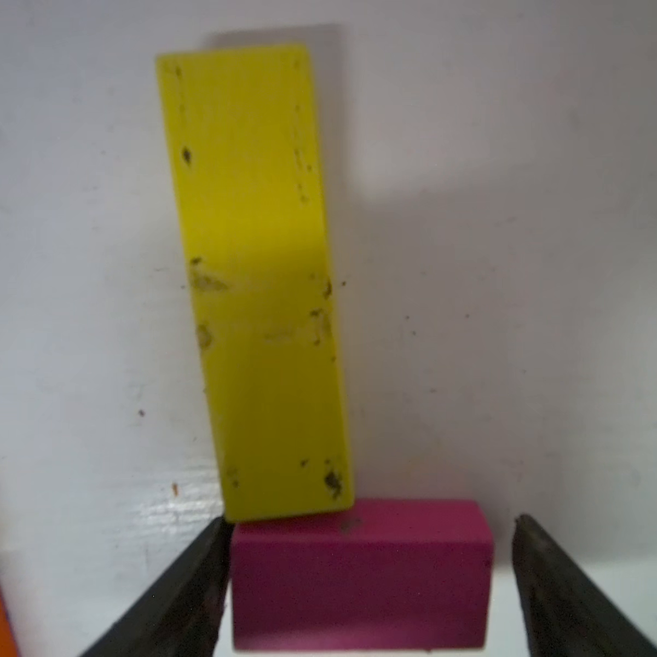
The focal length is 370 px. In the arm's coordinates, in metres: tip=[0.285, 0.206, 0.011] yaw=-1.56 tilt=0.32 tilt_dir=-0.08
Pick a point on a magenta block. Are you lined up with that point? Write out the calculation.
Magenta block: at (363, 573)
Going straight down, the gripper lands at: (366, 536)
Offset right in the image ≈ -0.002 m
Offset up in the image ≈ 0.005 m, ignoring height (the point only appears below the landing spot because of the viewpoint)
Image right, in the arm's axes = (cos(yaw), sin(yaw)) = (cos(-1.56), sin(-1.56)) = (0.011, -1.000)
Image up, in the arm's axes = (-sin(yaw), cos(yaw)) = (1.000, 0.011)
Move = offset right * image right + offset up * image up = -0.002 * (0.011, -1.000) + 0.005 * (1.000, 0.011) = (0.005, 0.002) m
Target = tip + move = (0.285, 0.206) + (0.005, 0.002) = (0.290, 0.208) m
Distance to move = sqrt(0.005^2 + 0.002^2) = 0.005 m
Lined up (within 0.02 m)? 0.005 < 0.02, so yes
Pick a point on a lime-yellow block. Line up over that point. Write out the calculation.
Lime-yellow block: at (256, 286)
Going straight down, the gripper lands at: (366, 536)
Offset right in the image ≈ -0.023 m
Offset up in the image ≈ 0.060 m
Image right, in the arm's axes = (cos(yaw), sin(yaw)) = (cos(-1.56), sin(-1.56)) = (0.011, -1.000)
Image up, in the arm's axes = (-sin(yaw), cos(yaw)) = (1.000, 0.011)
Move = offset right * image right + offset up * image up = -0.023 * (0.011, -1.000) + 0.060 * (1.000, 0.011) = (0.060, 0.024) m
Target = tip + move = (0.285, 0.206) + (0.060, 0.024) = (0.345, 0.230) m
Distance to move = sqrt(0.060^2 + 0.024^2) = 0.065 m
Lined up before the move (within 0.02 m)? 0.065 >= 0.02, so no
